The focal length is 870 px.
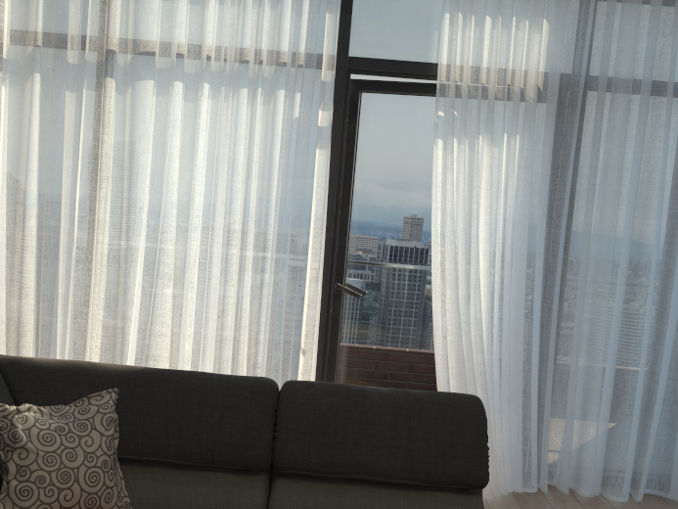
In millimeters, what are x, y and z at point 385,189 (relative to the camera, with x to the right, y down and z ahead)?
(247, -341, 4602)

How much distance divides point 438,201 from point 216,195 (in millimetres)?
1084

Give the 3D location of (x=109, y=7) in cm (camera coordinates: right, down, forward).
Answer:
(-111, -119, 421)

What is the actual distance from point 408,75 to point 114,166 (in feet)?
4.94

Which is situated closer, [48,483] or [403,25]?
[48,483]

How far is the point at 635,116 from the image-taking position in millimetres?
4141

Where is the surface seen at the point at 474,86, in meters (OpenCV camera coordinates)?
(0.62, -0.77, 4.08)

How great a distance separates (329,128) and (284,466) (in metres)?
2.01

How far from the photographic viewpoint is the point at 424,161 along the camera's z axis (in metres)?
4.56

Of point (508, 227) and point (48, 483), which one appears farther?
point (508, 227)

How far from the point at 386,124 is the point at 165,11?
1.26 metres

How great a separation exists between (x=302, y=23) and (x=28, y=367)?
7.46ft

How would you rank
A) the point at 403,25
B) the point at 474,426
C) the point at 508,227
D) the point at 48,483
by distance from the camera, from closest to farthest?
the point at 48,483, the point at 474,426, the point at 508,227, the point at 403,25

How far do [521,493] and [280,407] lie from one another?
6.69 ft

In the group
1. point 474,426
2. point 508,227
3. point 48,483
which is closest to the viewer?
point 48,483

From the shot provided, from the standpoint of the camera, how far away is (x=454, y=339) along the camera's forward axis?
13.1 feet

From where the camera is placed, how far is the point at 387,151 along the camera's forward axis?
15.1 ft

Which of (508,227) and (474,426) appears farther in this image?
(508,227)

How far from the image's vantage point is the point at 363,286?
15.2 ft

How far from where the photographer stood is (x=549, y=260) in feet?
13.8

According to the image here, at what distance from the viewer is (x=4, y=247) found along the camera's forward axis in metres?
4.15

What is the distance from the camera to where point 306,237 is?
14.1 feet

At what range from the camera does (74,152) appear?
13.5 feet
